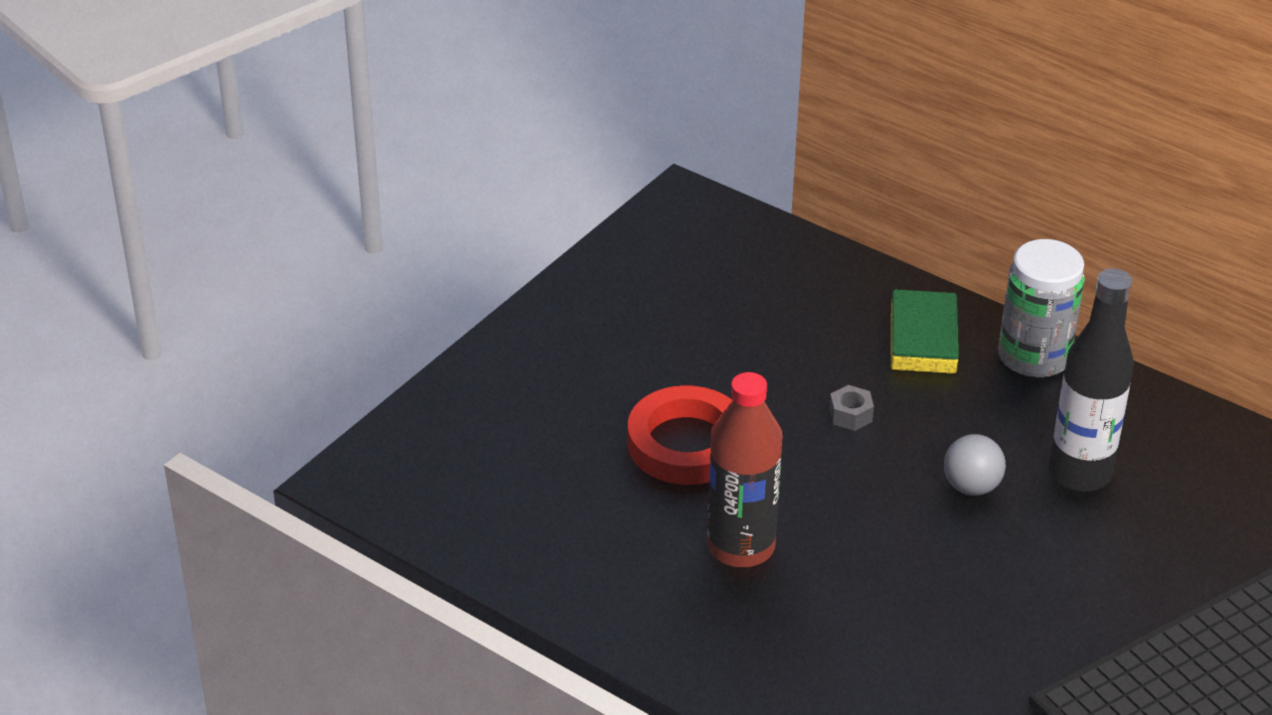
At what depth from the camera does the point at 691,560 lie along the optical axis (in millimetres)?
2099

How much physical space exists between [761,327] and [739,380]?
0.36 metres

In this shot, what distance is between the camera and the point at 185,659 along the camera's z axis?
2.82m

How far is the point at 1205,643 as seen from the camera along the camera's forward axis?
2003 mm

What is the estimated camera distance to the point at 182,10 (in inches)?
121.38

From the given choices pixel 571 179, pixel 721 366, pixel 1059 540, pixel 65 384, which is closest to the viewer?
pixel 1059 540

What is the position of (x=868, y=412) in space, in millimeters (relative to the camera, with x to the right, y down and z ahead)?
(223, 53, 2229)

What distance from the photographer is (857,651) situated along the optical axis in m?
2.02

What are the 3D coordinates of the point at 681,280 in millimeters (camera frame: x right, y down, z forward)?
(47, -80, 2406)

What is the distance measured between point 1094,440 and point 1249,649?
0.24 metres

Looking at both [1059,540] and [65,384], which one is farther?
[65,384]

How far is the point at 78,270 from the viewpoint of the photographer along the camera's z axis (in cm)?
339.7

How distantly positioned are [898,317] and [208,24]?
3.857 ft

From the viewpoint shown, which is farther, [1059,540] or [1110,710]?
[1059,540]

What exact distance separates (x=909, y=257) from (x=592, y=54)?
3.822ft

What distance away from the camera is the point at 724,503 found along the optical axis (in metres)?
2.05

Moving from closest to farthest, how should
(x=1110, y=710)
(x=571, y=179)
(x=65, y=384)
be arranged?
(x=1110, y=710) → (x=65, y=384) → (x=571, y=179)

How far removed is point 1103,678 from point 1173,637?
83 mm

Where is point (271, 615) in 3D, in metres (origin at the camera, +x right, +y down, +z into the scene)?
(-0.323, 0.229, 2.056)

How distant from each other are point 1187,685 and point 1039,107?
823 millimetres

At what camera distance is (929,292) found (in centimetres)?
235.6

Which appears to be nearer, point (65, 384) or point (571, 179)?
point (65, 384)

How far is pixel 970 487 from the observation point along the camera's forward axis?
213.7 cm
